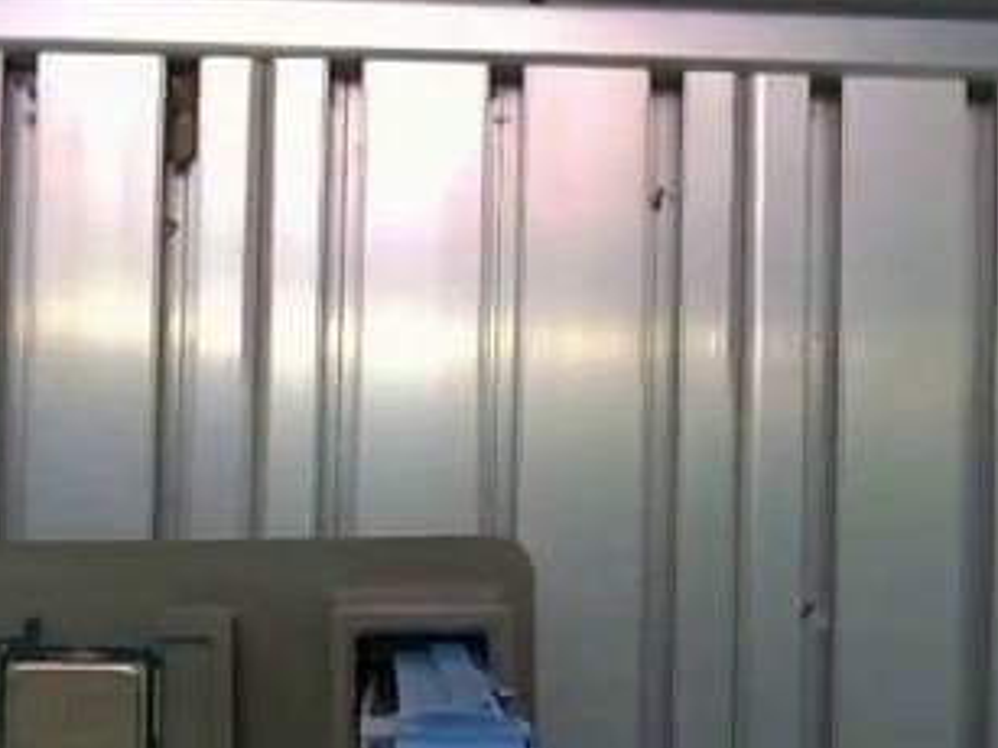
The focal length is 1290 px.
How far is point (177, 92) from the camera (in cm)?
32.0
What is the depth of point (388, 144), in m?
0.318
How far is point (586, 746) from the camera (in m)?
0.315
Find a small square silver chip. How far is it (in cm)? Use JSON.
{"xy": [76, 720], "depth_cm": 29.2}
